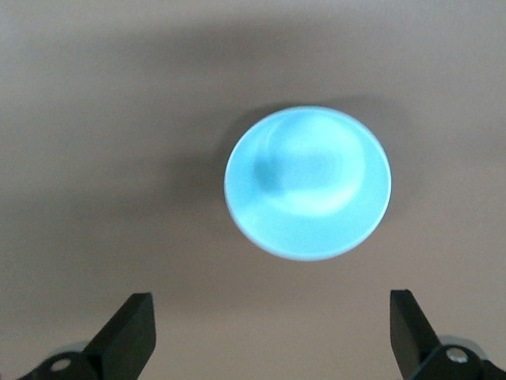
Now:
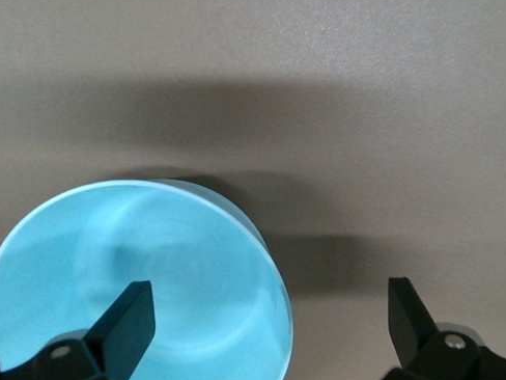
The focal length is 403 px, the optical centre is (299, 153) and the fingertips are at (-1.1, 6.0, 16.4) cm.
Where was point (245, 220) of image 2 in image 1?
[351, 124]
